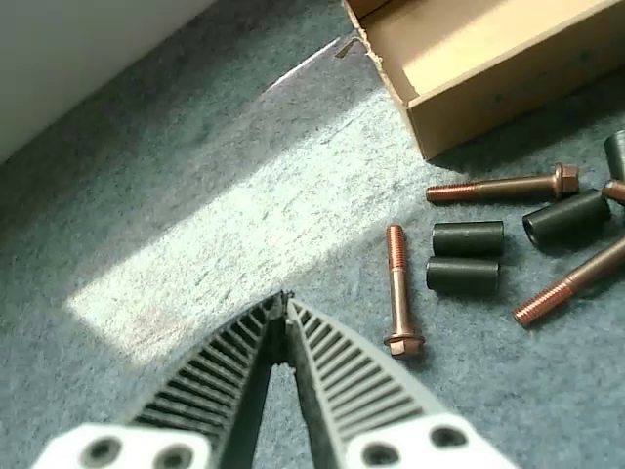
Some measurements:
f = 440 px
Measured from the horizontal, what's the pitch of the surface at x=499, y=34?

1°

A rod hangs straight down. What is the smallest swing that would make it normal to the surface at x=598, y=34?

89°

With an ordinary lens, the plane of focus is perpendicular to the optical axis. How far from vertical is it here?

56°

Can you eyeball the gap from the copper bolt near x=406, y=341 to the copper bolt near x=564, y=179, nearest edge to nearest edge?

1 inch

